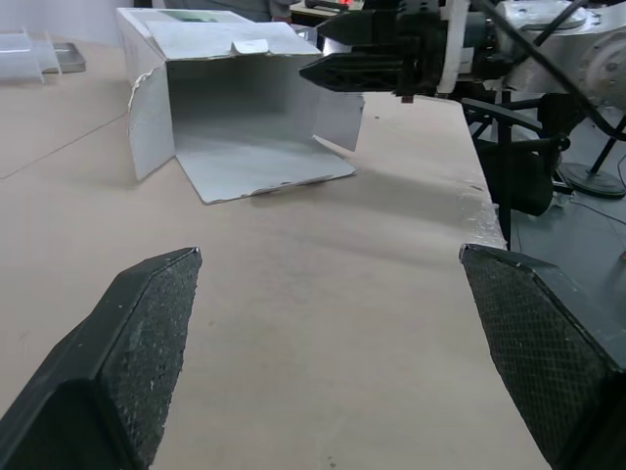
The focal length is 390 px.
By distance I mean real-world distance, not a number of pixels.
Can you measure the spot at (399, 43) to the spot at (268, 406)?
About 24.9 cm.
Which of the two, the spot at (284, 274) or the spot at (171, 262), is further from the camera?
The spot at (284, 274).
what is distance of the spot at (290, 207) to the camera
About 30.6 cm.
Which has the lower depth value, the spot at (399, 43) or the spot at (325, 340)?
The spot at (325, 340).
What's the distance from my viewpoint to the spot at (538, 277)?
About 7.3 cm.
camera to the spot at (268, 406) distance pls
About 17.0 cm.
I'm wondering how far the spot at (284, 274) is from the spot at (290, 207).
About 7.8 cm.
